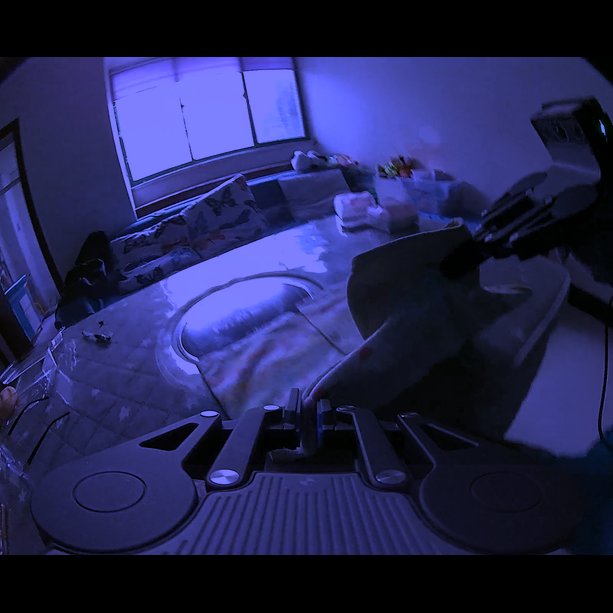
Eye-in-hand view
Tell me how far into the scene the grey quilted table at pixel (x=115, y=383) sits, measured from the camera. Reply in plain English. It's about 355 mm away.
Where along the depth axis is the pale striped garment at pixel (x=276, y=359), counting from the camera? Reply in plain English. That's 348 mm.
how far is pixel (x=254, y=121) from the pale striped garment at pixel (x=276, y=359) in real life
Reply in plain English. About 3203 mm.
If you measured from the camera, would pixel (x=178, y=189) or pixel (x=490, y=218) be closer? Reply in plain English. That would be pixel (x=490, y=218).
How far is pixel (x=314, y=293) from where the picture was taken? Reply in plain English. 468 mm from the camera.
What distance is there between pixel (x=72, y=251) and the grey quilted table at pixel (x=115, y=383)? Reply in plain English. Just about 2015 mm.
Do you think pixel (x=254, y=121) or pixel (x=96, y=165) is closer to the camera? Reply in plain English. It looks like pixel (x=96, y=165) is nearer.
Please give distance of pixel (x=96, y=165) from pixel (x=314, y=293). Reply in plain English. Close to 2155 mm.
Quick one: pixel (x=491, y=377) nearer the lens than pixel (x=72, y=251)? yes
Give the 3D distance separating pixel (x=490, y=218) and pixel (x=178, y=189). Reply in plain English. Approximately 2843 mm.
